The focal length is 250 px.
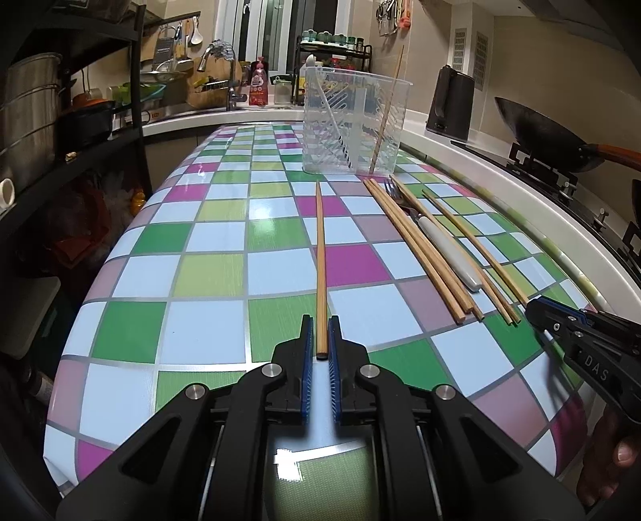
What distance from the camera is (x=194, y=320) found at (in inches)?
4.96

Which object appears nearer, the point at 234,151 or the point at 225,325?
the point at 225,325

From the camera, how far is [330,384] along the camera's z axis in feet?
0.348

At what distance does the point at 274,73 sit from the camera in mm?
1123

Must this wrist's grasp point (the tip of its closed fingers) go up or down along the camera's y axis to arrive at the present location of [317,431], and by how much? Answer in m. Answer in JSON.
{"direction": "down", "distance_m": 0.038}

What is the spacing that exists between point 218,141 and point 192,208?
356 mm

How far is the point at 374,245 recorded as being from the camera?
203mm

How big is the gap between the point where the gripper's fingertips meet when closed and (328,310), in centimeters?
1.5

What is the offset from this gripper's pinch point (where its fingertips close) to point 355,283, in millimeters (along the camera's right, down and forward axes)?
(23, -20, 35)

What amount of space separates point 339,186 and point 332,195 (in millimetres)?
32

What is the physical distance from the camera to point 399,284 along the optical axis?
0.548 ft

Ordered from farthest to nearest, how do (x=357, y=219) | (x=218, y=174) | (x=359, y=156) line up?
(x=359, y=156) > (x=218, y=174) > (x=357, y=219)

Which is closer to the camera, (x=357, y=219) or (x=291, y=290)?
(x=291, y=290)

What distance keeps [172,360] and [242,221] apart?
0.143m

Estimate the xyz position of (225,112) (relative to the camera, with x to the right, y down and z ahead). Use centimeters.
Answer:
(-34.0, -52.7, 71.4)

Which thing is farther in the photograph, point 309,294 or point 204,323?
point 309,294

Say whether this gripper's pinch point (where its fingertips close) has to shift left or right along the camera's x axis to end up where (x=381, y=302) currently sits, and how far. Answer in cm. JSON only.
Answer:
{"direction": "right", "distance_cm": 3.9}

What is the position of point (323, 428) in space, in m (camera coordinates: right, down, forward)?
(0.001, 0.072, 0.088)

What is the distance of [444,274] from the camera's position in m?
0.172

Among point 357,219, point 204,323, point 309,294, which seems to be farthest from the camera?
point 357,219

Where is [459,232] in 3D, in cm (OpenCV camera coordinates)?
(15.2, -3.1, 23.9)

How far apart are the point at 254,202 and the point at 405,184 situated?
222mm

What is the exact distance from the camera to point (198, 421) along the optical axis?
0.167 ft

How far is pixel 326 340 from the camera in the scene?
4.89 inches

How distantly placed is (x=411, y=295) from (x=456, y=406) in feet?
0.354

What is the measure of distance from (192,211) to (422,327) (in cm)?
22.7

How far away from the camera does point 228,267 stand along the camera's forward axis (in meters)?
0.166
